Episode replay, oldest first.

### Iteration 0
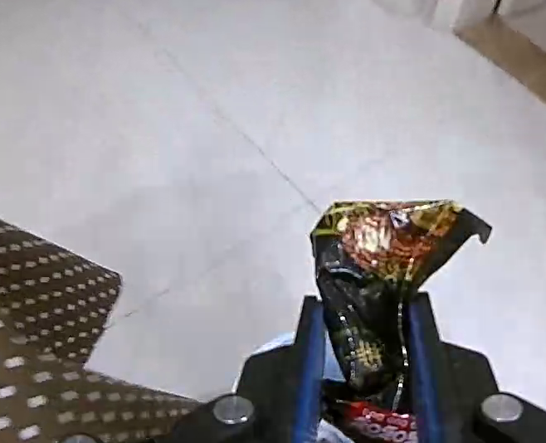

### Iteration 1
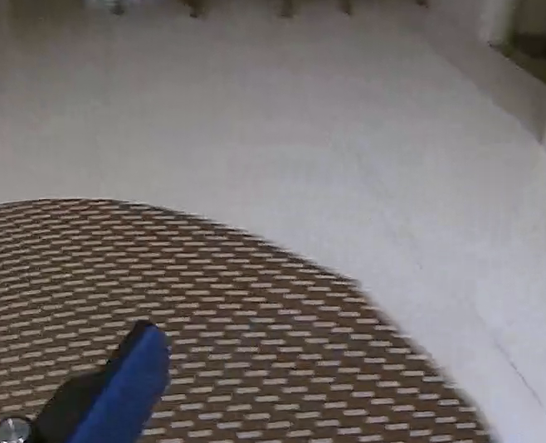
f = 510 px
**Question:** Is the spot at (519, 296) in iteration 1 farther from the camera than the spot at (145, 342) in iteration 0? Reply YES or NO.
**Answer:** YES

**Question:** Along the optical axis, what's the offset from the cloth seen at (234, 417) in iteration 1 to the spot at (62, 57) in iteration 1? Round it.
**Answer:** About 211 cm

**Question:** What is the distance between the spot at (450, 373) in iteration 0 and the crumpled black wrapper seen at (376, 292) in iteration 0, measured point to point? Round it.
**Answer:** About 4 cm

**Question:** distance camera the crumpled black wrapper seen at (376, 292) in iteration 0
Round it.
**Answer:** About 12 cm

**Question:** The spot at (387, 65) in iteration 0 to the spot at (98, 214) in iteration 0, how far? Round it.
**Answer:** About 90 cm

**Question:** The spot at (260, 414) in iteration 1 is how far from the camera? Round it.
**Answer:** About 26 cm

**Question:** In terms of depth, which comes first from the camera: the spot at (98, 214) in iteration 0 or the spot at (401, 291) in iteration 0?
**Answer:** The spot at (401, 291) in iteration 0

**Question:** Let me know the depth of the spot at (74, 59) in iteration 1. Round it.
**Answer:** About 234 cm

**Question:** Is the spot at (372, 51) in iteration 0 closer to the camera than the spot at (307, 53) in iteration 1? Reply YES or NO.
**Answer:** YES

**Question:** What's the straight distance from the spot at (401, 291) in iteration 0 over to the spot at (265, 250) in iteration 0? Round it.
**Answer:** About 91 cm

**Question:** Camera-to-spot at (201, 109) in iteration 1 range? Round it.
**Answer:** About 194 cm

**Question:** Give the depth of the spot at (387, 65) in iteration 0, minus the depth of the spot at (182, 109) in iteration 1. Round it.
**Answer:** -54 cm

